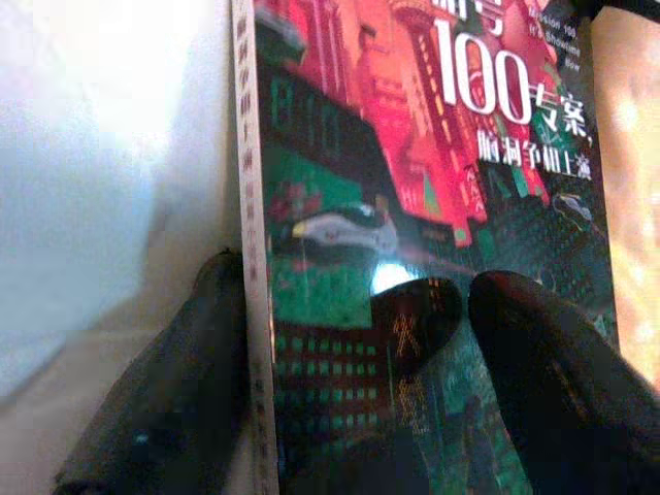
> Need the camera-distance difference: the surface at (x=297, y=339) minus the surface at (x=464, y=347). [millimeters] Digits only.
-27
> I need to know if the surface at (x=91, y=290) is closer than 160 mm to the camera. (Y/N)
Y.
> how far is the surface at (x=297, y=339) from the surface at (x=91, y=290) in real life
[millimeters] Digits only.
40
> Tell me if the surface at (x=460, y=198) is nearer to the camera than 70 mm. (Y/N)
N.
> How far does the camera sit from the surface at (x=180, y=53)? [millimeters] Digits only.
89
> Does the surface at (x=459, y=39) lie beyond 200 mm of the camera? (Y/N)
N.
